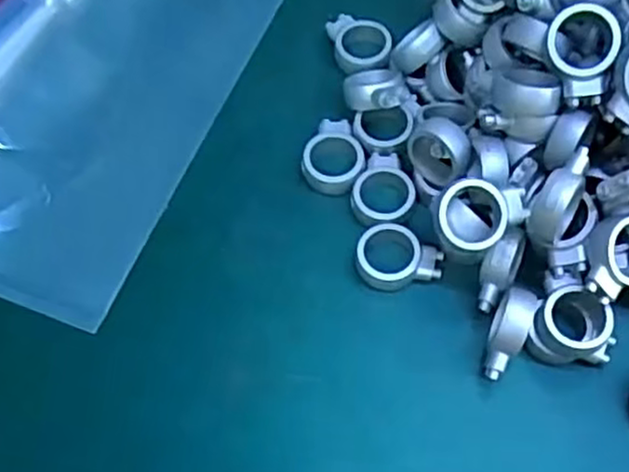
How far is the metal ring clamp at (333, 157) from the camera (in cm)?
29.5
